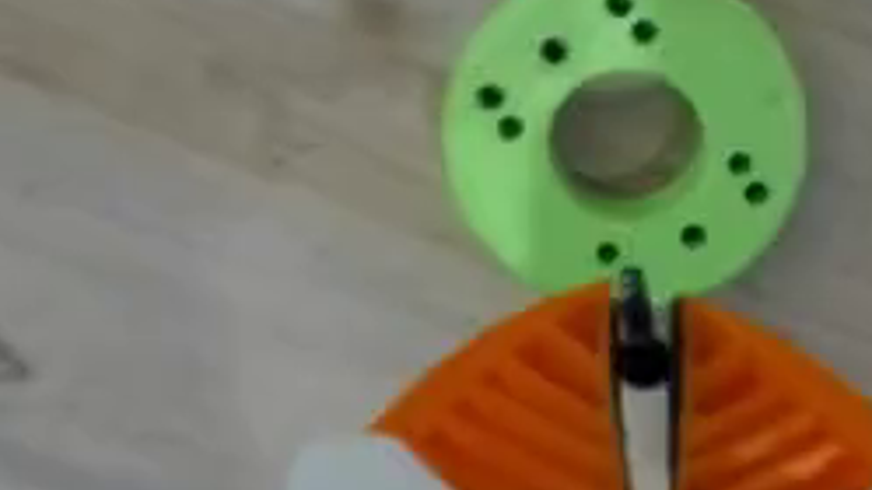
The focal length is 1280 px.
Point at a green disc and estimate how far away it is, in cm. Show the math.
Location: (621, 19)
Opposite edges: (443, 127), (803, 127)
Size in pixels = 803 − 443 = 360 px
Physical size ≈ 8.7 cm
Distance = focal length × physical size ÷ size in pixels = 1280 × 8.7 ÷ 360 = 30.9 cm
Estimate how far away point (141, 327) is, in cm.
34.5
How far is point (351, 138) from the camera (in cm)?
32.8
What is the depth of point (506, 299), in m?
0.34
